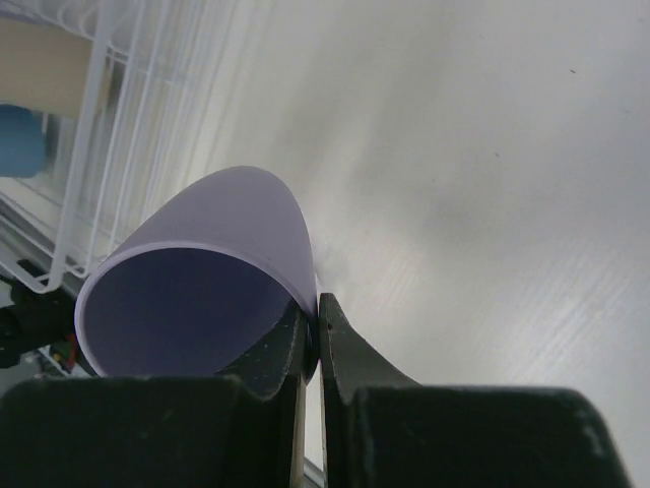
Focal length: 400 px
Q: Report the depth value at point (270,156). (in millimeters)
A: 372
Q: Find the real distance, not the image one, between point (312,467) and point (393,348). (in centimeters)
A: 25.4
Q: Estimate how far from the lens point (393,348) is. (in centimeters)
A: 34.9
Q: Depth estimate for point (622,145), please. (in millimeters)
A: 261
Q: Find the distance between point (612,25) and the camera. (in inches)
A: 10.0
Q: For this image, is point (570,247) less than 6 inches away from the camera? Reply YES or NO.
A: NO.
